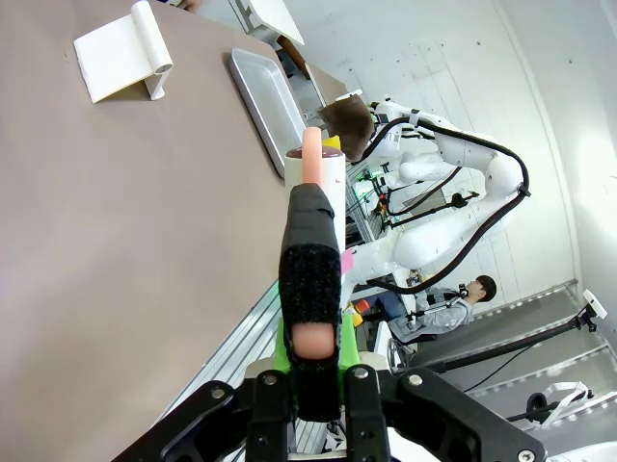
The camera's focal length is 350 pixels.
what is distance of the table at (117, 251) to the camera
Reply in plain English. The table at (117, 251) sits about 34cm away.
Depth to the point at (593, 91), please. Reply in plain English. Roughly 189cm from the viewpoint.
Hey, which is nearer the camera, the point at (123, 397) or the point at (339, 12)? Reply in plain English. The point at (123, 397) is closer.
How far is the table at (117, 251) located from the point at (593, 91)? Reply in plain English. About 311cm, straight-line.
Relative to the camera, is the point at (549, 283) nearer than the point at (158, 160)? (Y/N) N
